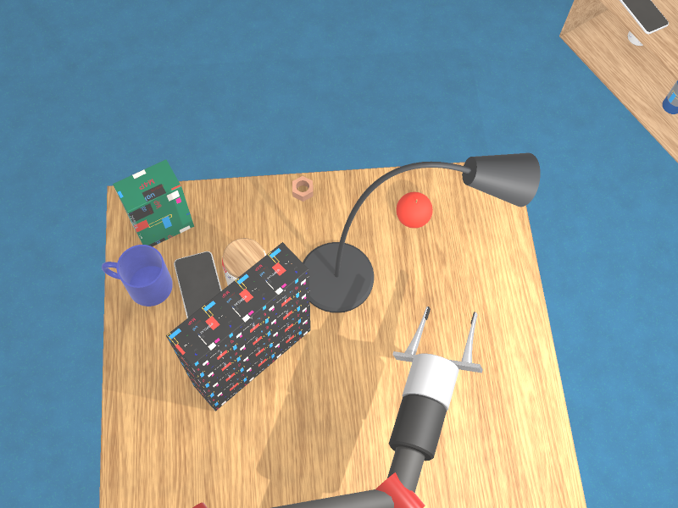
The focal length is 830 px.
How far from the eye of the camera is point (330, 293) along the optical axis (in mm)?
1465

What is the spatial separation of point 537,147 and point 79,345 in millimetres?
1410

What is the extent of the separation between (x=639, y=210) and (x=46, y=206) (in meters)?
1.684

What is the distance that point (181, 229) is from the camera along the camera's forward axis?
4.971ft

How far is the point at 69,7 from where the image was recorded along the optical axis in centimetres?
260.0

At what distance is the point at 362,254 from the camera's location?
1496 mm

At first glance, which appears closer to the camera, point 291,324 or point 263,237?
point 291,324

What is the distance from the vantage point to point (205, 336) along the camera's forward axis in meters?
1.150

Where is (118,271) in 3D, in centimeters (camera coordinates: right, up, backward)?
(-37.3, -2.9, -139.2)

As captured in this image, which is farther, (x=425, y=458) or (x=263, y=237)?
(x=263, y=237)

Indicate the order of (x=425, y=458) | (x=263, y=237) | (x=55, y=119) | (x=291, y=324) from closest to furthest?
(x=425, y=458) → (x=291, y=324) → (x=263, y=237) → (x=55, y=119)

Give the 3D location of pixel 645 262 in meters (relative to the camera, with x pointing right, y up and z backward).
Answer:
(0.852, -0.022, -2.296)

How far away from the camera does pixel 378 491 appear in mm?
1092

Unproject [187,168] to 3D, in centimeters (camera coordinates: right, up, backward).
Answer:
(-43.6, 24.6, -237.9)

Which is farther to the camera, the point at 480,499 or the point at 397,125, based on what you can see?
the point at 397,125

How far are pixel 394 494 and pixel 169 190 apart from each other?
62.7cm

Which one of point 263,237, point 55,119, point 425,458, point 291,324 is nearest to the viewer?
point 425,458

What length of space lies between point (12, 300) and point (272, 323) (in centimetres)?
122.2

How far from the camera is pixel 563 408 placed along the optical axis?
1.410 metres

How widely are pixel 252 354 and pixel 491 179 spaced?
0.465m

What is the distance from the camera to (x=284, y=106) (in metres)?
2.472

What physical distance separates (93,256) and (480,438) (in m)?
1.302

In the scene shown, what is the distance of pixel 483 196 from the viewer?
5.151ft
